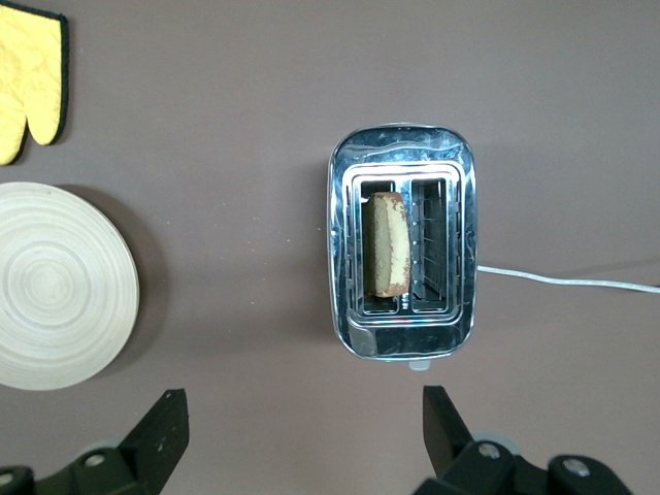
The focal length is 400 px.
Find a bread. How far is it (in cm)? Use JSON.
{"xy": [386, 236], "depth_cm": 37.6}
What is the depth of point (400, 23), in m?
0.560
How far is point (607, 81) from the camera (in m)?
0.561
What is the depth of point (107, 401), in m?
0.625
